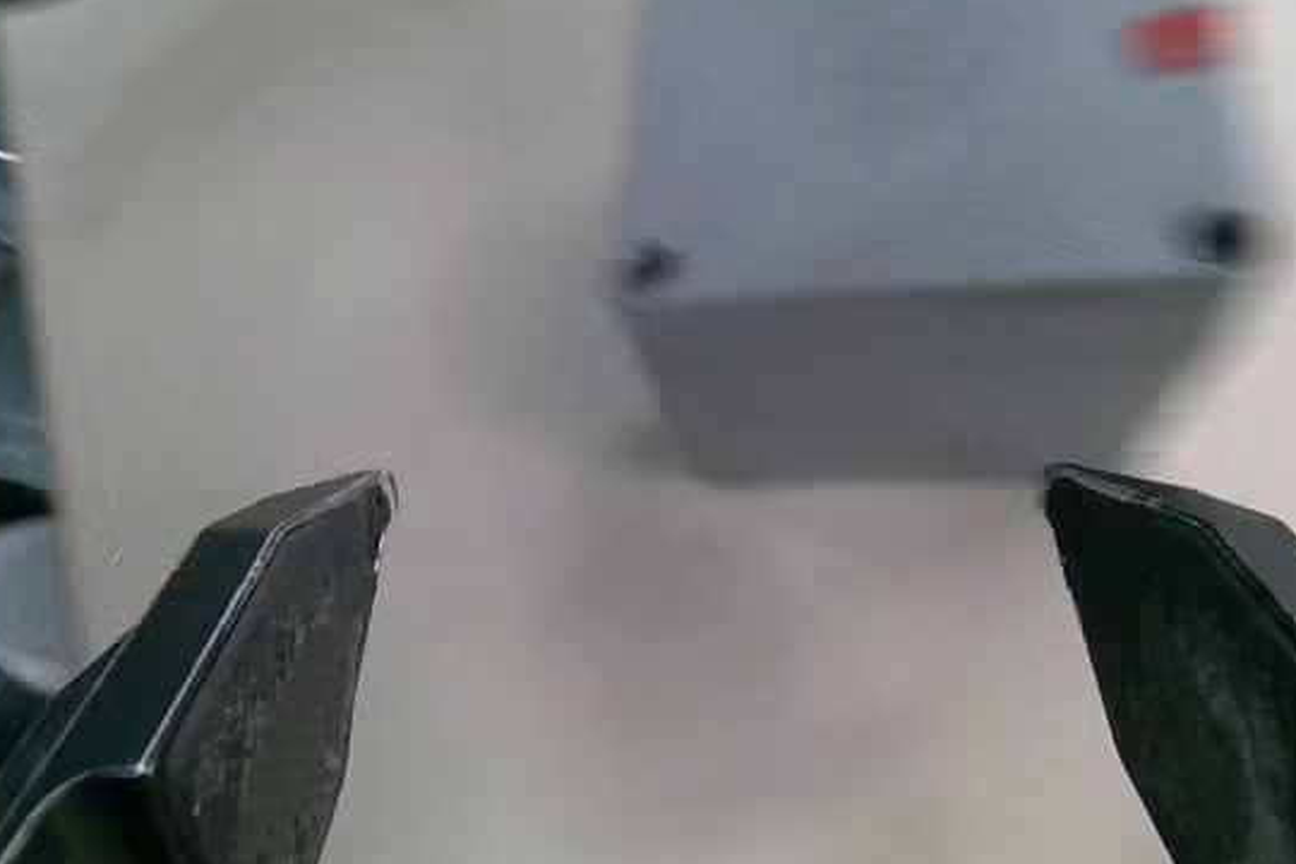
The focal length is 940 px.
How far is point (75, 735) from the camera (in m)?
0.057
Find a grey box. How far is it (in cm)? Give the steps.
Pixel: (934, 236)
Edges: (630, 177), (1244, 177)
Apparent span = 1244 - 630 = 614 px
True span ~ 6.9 cm
Depth = focal length * true span / apparent span = 940 * 6.9 / 614 = 10.6 cm
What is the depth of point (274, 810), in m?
0.069
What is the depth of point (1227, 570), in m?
0.070
